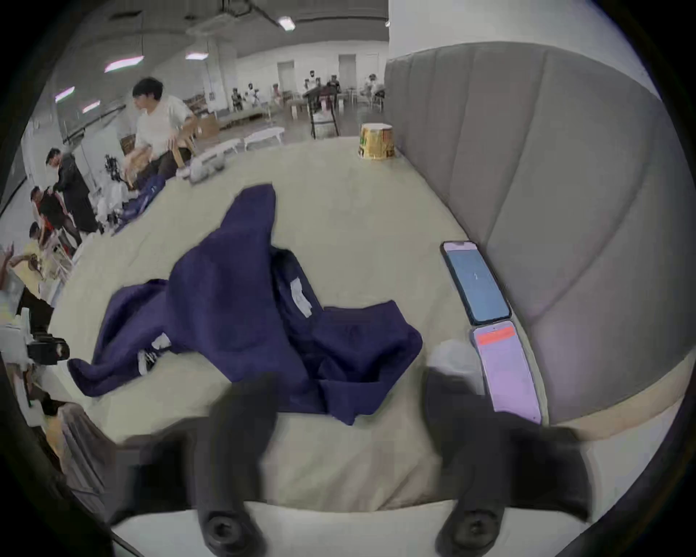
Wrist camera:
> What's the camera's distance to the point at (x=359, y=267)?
12.6 inches
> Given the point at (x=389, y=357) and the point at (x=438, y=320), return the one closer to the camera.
the point at (x=389, y=357)
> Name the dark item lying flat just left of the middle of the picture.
It is a navy blue garment with long sleeves.
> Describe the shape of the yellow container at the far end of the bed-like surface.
It is round like a tub or bucket, with a circular rim.
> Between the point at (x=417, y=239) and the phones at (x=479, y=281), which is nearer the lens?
the phones at (x=479, y=281)
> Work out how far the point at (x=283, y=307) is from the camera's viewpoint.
10.7 inches
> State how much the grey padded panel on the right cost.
The photo can't show what the panel cost, so I can't tell.
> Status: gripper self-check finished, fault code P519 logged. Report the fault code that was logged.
P519
